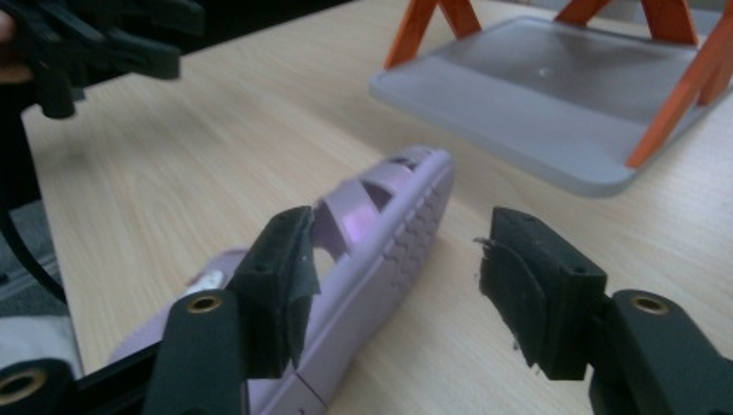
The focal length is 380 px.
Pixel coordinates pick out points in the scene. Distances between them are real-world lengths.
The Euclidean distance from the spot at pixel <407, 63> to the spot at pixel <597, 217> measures 242 millimetres.
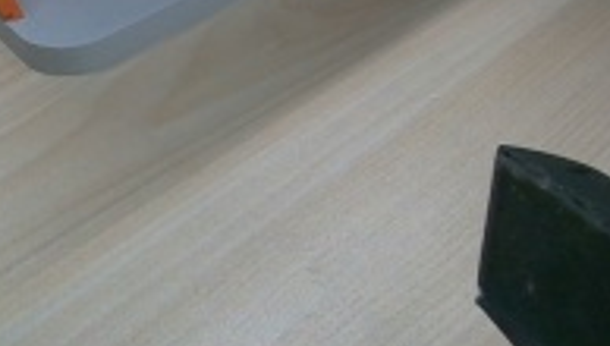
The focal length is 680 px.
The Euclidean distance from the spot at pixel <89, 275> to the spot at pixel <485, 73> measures 139 millimetres.
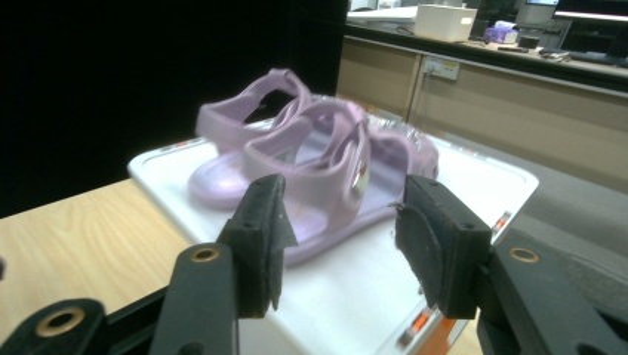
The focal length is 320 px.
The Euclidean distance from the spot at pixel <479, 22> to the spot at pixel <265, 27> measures 1097 millimetres.
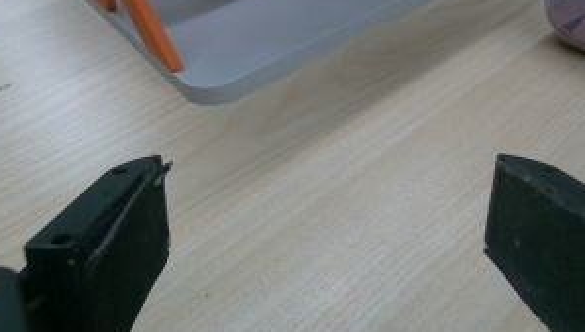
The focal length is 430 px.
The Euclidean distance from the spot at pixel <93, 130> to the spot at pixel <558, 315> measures 219 millimetres.
